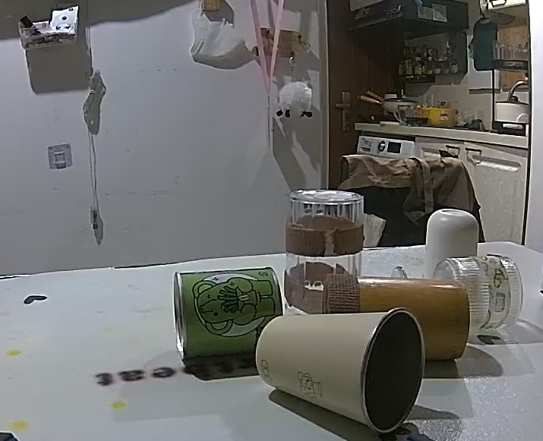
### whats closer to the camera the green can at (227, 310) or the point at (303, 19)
the green can at (227, 310)

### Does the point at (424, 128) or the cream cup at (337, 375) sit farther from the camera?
the point at (424, 128)

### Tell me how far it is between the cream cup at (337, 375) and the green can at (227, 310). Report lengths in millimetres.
130 mm

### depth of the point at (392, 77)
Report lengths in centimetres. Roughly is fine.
372 cm

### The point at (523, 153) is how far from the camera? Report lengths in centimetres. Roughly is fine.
217 cm

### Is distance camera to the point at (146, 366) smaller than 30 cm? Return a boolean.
false

